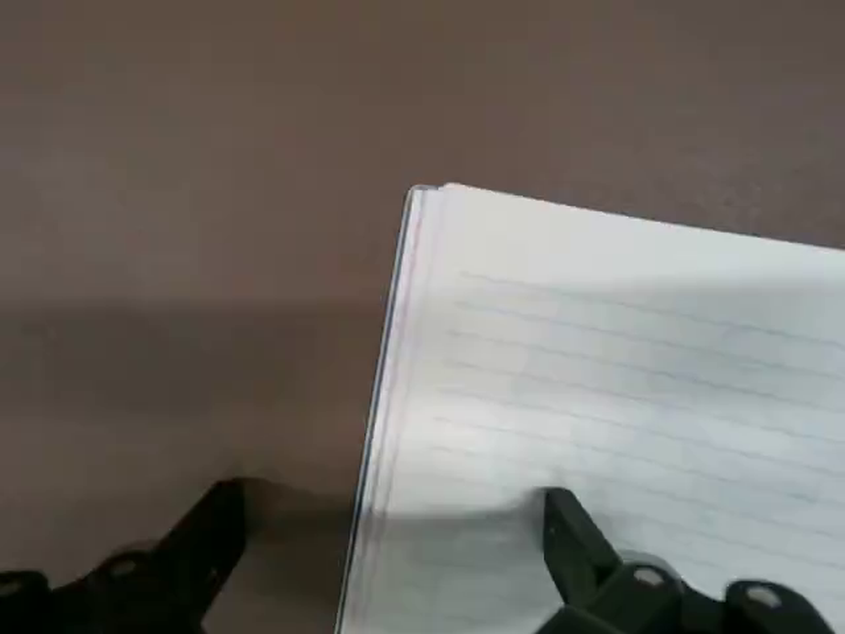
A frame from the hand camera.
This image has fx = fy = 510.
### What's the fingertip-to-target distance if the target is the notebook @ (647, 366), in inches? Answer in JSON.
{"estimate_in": 3.2}

